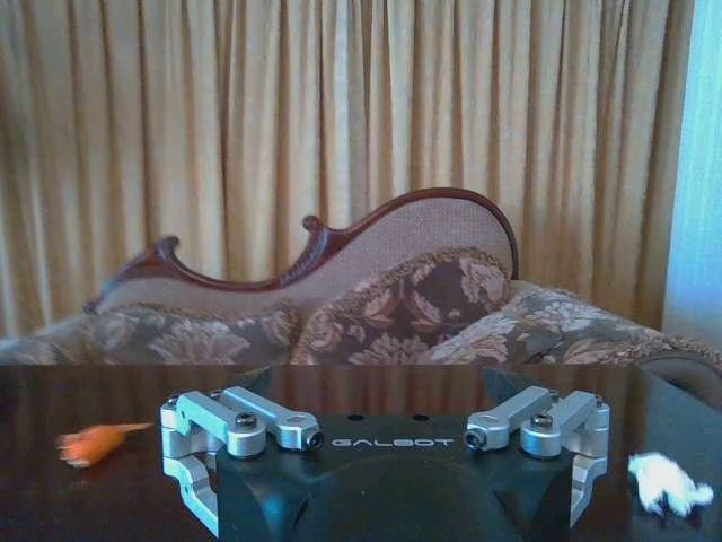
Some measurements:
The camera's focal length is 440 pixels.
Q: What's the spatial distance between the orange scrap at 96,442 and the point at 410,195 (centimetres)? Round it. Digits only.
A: 150
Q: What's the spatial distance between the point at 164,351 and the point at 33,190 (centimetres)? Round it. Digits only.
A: 138
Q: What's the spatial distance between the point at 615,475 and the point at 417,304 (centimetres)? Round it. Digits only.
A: 113
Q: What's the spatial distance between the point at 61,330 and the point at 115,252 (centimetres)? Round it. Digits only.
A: 85
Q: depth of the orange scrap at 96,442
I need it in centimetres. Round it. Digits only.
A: 36
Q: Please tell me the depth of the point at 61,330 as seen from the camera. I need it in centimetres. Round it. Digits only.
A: 150
